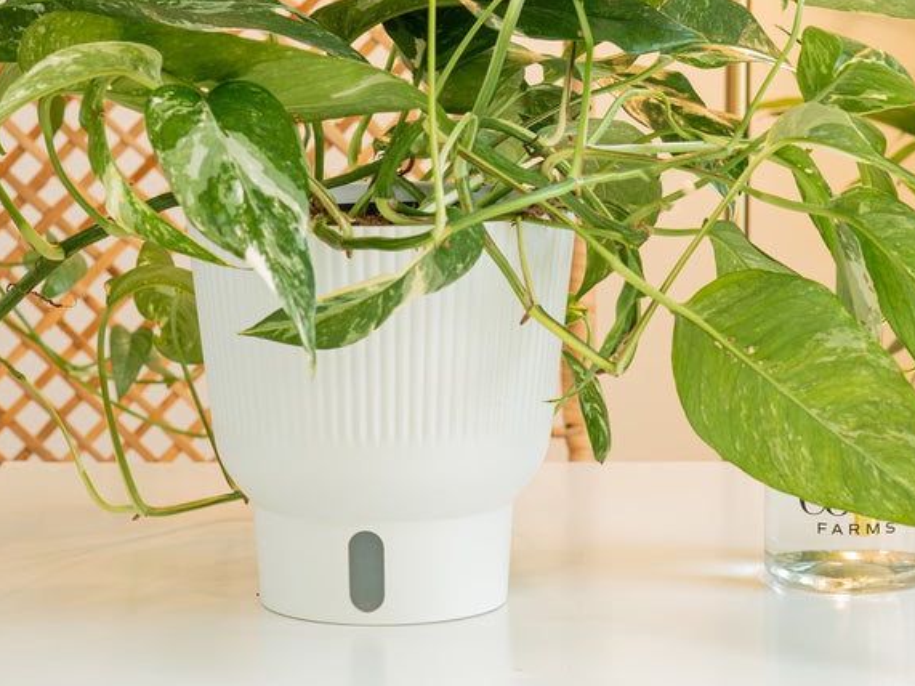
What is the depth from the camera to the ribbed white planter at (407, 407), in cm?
134.8
